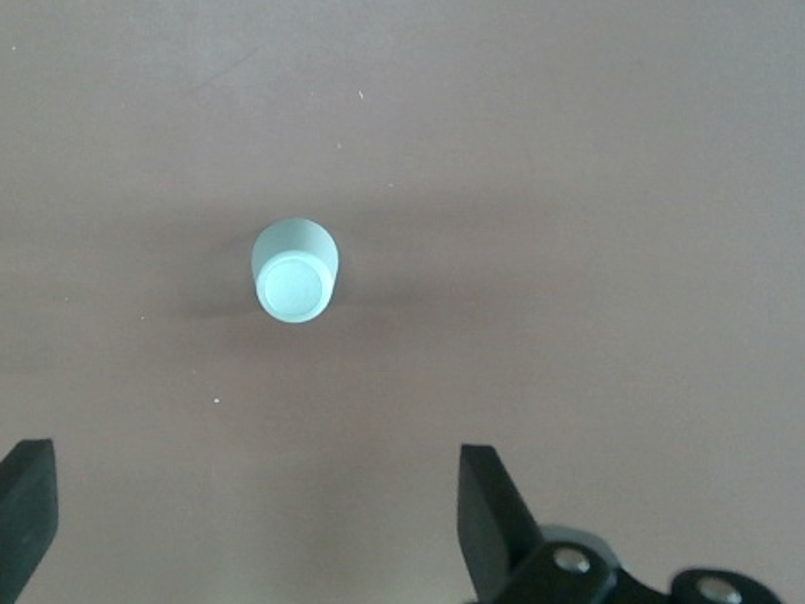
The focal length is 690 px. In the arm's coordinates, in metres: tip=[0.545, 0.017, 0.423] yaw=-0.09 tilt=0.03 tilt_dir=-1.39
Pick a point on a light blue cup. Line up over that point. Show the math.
Light blue cup: at (296, 252)
Spot straight below the gripper: (288, 209)
Gap right in the image ≈ 0.006 m
Gap up in the image ≈ -0.021 m
Image right, in the arm's axes = (cos(yaw), sin(yaw)) = (cos(-0.09), sin(-0.09)) = (0.996, -0.090)
Image up, in the arm's axes = (-sin(yaw), cos(yaw)) = (0.090, 0.996)
Move = gap right × image right + gap up × image up = 0.006 × (0.996, -0.090) + (-0.021) × (0.090, 0.996) = (0.004, -0.021) m
New position = tip + move = (0.545, 0.017) + (0.004, -0.021) = (0.549, -0.004) m
Distance to move = √(0.004² + (-0.021)²) = 0.021 m
Lined up already (within 0.02 m)? 0.021 ≥ 0.02, so no
